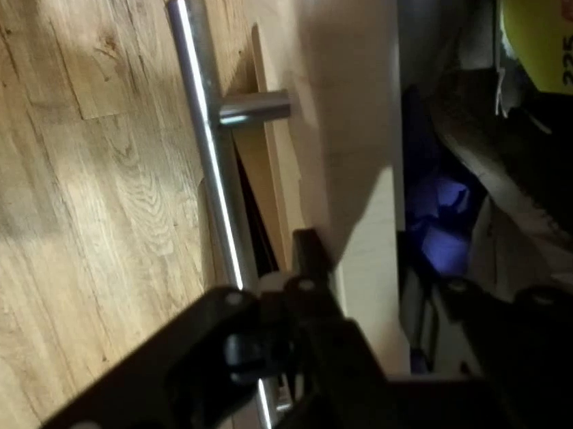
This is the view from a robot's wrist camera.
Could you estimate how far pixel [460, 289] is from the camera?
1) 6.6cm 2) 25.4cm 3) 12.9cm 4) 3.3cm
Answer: 3)
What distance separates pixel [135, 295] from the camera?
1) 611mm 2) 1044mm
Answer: 2)
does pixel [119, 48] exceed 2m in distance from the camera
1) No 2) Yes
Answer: 1)
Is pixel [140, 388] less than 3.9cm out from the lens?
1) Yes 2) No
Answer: 2)
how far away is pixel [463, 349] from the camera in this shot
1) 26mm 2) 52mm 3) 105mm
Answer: 3)
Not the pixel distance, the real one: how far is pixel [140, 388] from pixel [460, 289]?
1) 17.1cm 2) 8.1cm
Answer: 2)
